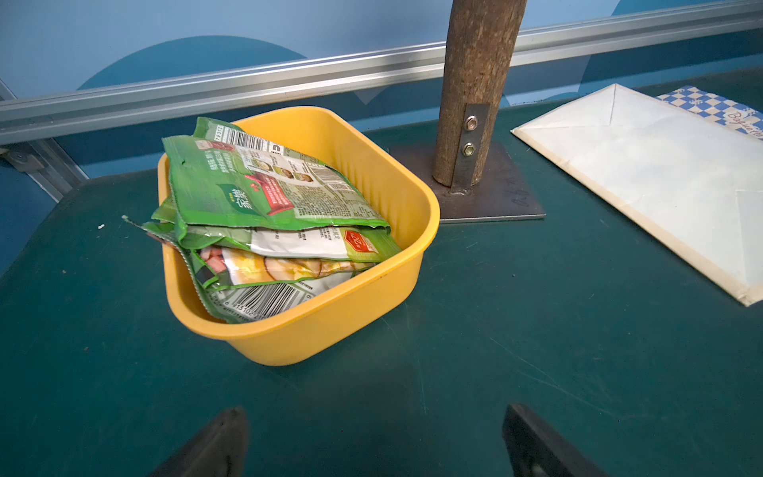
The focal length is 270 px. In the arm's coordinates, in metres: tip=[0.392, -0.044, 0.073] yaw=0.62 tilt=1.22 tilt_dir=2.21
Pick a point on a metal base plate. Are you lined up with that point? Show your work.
Metal base plate: at (499, 199)
Going straight down, the gripper lands at: (383, 443)
Offset right in the picture: about 0.115 m
Offset up in the picture: about 0.180 m
Picture right, in the arm's axes = (cos(yaw), sin(yaw)) = (cos(0.62), sin(0.62)) = (0.814, 0.581)
Picture up, in the arm's axes = (-sin(yaw), cos(yaw)) = (-0.581, 0.814)
Move = offset right * picture right + offset up * picture up = 0.115 * (0.814, 0.581) + 0.180 * (-0.581, 0.814) = (-0.011, 0.213) m
New position = tip + move = (0.392, -0.044) + (-0.011, 0.213) = (0.381, 0.169) m
Length of the move = sqrt((-0.011)^2 + 0.213^2) = 0.213 m
Lined up (within 0.02 m)? 0.213 >= 0.02, so no
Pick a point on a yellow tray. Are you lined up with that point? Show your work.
Yellow tray: at (282, 340)
Going straight down, the gripper lands at: (383, 443)
Offset right in the picture: about -0.049 m
Offset up in the picture: about 0.035 m
Picture right, in the arm's axes = (cos(yaw), sin(yaw)) = (cos(0.62), sin(0.62)) = (0.814, 0.581)
Picture up, in the arm's axes = (-sin(yaw), cos(yaw)) = (-0.581, 0.814)
Move = offset right * picture right + offset up * picture up = -0.049 * (0.814, 0.581) + 0.035 * (-0.581, 0.814) = (-0.060, 0.000) m
New position = tip + move = (0.392, -0.044) + (-0.060, 0.000) = (0.332, -0.044) m
Length of the move = sqrt((-0.060)^2 + 0.000^2) = 0.060 m
Lined up (within 0.02 m)? 0.060 >= 0.02, so no
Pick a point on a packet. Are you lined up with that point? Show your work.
Packet: at (359, 244)
Going straight down, the gripper lands at: (383, 443)
Offset right in the picture: about -0.013 m
Offset up in the picture: about 0.102 m
Picture right, in the arm's axes = (cos(yaw), sin(yaw)) = (cos(0.62), sin(0.62)) = (0.814, 0.581)
Picture up, in the arm's axes = (-sin(yaw), cos(yaw)) = (-0.581, 0.814)
Move = offset right * picture right + offset up * picture up = -0.013 * (0.814, 0.581) + 0.102 * (-0.581, 0.814) = (-0.070, 0.075) m
New position = tip + move = (0.392, -0.044) + (-0.070, 0.075) = (0.322, 0.031) m
Length of the move = sqrt((-0.070)^2 + 0.075^2) = 0.103 m
Lined up (within 0.02 m)? 0.103 >= 0.02, so no
